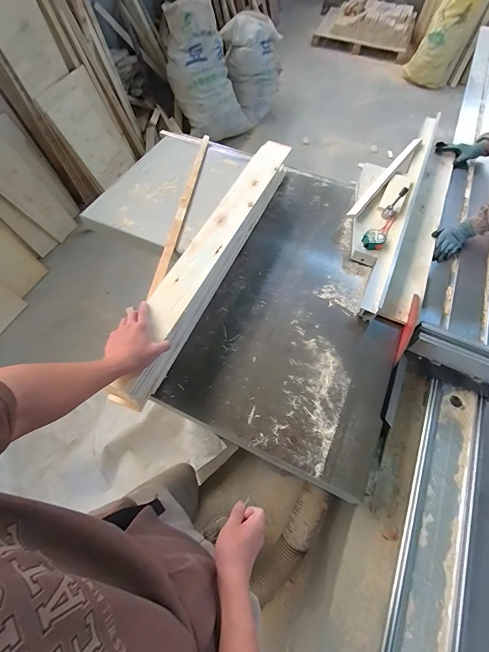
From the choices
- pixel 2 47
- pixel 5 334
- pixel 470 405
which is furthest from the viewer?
pixel 5 334

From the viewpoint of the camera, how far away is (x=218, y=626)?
398mm

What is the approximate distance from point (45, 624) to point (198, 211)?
917 millimetres

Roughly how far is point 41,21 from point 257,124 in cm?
129.3

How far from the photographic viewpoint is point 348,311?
860 millimetres

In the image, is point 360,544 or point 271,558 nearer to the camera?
point 360,544

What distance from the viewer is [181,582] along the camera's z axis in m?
0.407

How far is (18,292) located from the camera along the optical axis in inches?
45.95

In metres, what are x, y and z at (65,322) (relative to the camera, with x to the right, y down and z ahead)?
(-0.733, -0.016, 1.255)

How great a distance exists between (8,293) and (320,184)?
1.192 meters

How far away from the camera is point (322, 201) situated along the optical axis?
3.384 feet

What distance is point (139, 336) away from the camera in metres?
0.583

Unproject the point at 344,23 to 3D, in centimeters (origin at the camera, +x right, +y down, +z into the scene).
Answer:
(66.2, -199.9, 202.8)

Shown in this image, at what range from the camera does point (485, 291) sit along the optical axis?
0.903m

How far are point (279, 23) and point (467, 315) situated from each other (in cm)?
226.3

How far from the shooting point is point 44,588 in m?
0.218

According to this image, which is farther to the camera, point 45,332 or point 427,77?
point 427,77

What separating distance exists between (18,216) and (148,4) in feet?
3.217

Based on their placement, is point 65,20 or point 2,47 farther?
point 65,20

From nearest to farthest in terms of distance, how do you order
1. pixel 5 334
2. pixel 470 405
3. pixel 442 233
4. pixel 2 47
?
pixel 2 47 → pixel 470 405 → pixel 442 233 → pixel 5 334

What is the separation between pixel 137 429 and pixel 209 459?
0.941 feet

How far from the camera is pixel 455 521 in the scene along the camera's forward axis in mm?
713

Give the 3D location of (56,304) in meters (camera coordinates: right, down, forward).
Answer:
(-0.774, -0.090, 1.267)
